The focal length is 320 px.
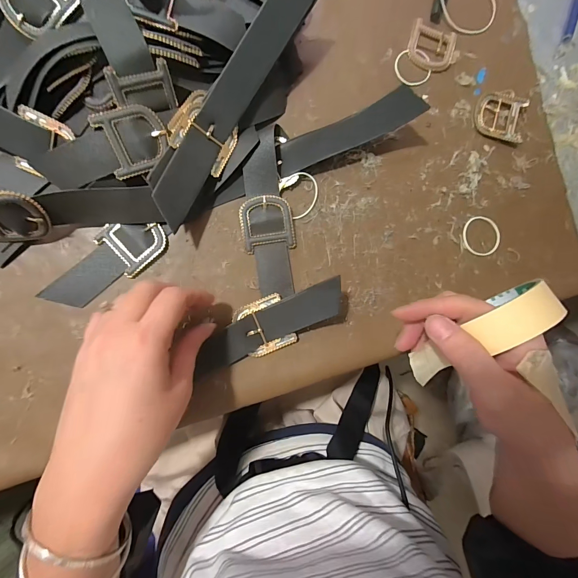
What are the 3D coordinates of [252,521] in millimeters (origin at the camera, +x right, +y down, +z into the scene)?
(-35, 222, 306)

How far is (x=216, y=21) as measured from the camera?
0.858 ft

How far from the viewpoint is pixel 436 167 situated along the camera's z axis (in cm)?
32.4

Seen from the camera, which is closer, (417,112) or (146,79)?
(146,79)

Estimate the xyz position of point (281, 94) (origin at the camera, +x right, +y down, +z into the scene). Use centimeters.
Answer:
(-0.7, -18.5, 30.4)

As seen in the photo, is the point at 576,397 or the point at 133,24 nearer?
the point at 133,24

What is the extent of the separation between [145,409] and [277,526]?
7.88 inches

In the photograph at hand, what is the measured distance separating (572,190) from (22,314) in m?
0.552

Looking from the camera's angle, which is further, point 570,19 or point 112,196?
point 570,19

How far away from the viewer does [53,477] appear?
181 millimetres

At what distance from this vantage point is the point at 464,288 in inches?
12.66

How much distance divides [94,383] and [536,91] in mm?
490

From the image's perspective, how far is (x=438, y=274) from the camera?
319 mm

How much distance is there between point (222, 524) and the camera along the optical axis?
29.9 cm

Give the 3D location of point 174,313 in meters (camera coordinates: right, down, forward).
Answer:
(-0.075, 0.016, 0.211)

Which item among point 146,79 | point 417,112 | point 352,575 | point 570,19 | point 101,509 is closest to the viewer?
point 101,509

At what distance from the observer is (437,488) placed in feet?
1.853

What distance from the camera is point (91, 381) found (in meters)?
0.186

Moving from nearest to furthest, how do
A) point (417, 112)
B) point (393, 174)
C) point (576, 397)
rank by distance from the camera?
point (417, 112) < point (393, 174) < point (576, 397)

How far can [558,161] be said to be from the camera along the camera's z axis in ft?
1.128

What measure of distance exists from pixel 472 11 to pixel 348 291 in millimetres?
329

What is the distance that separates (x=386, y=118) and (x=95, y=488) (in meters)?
0.342

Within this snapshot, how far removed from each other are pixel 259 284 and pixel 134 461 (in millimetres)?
166
